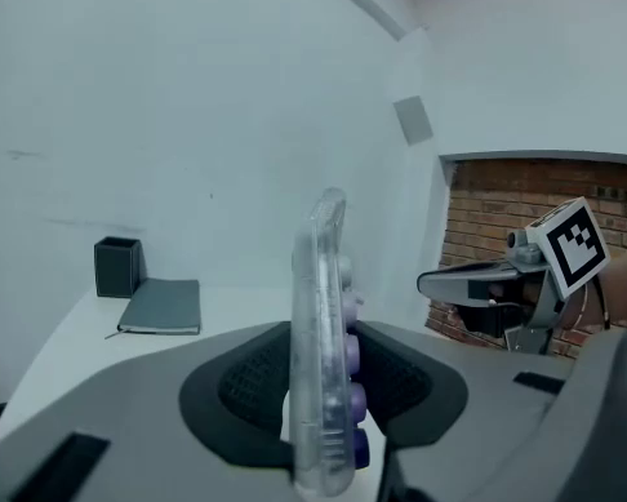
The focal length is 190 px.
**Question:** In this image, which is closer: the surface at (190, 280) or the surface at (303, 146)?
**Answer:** the surface at (190, 280)

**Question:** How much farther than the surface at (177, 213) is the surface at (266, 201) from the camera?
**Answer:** around 128 mm

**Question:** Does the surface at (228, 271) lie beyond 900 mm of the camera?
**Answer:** no

